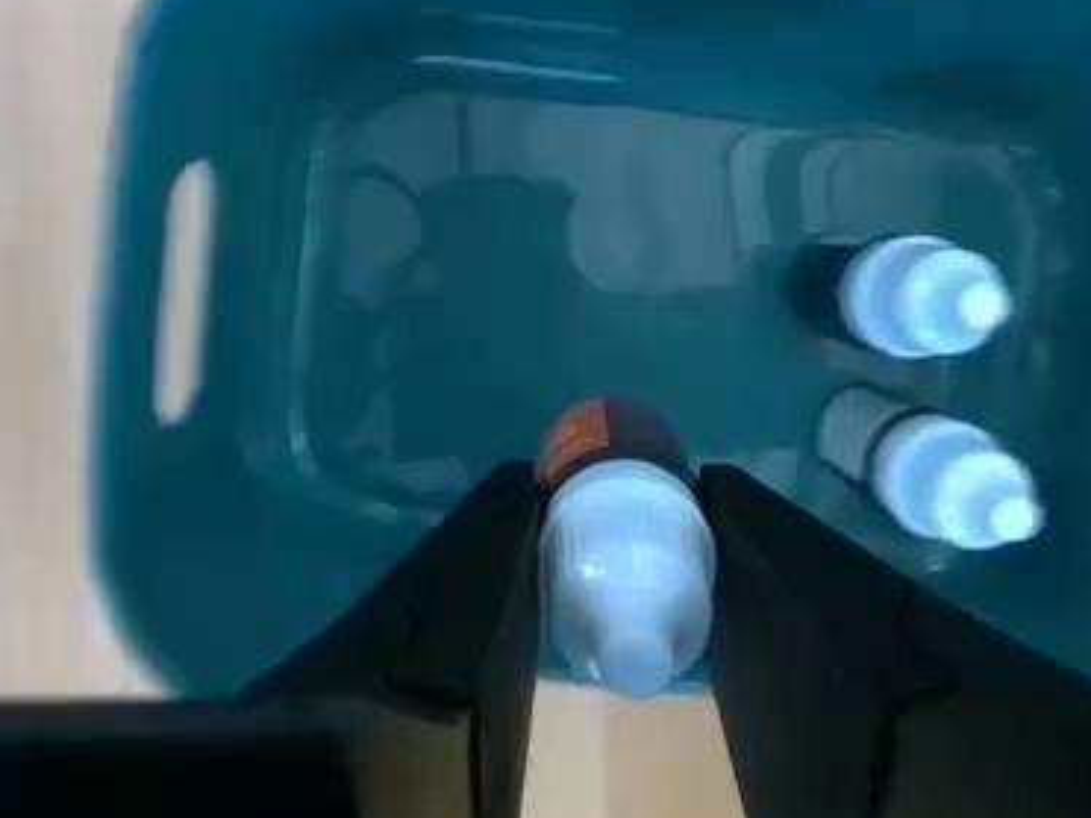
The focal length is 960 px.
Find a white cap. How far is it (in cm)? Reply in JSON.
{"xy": [927, 304], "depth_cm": 12.8}
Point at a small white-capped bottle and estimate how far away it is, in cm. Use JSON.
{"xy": [954, 484], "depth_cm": 13.3}
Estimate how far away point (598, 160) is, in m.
0.164
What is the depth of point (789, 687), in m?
0.075
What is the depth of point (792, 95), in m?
0.161
